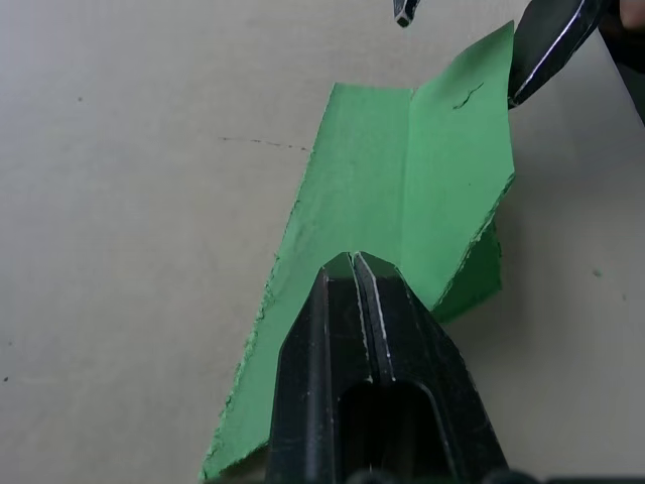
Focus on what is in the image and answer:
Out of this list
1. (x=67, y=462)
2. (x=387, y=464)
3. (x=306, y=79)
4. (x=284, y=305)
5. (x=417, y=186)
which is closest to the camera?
(x=387, y=464)

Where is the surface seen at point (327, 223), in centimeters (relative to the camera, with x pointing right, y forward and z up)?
(0.1, 11.9, 0.5)

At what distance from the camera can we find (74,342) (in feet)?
0.312

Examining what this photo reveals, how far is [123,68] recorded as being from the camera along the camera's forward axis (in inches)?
5.95

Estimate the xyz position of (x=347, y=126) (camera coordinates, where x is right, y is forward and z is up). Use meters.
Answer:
(0.009, 0.147, 0.042)

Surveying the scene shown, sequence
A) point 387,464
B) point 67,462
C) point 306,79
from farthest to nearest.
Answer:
point 306,79
point 67,462
point 387,464

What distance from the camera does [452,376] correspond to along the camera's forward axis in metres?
0.061

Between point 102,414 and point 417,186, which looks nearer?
point 102,414

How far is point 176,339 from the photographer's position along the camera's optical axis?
0.323 ft

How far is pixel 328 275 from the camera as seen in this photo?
0.079 meters

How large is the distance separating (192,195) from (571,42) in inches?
4.70

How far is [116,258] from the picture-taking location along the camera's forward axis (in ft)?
0.357

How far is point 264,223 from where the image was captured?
0.400 feet

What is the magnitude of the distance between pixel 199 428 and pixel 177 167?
80mm

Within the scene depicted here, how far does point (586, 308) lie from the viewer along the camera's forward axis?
11.6cm

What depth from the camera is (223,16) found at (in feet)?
0.593

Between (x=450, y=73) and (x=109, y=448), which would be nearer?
(x=109, y=448)

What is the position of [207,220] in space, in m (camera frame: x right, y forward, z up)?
(-0.035, 0.119, 0.006)

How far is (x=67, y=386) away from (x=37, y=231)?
0.046 metres

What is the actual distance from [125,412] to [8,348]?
3.3 centimetres

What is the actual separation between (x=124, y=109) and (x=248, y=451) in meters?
0.120

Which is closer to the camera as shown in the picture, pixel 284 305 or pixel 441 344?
pixel 441 344

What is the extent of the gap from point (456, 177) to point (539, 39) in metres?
0.047
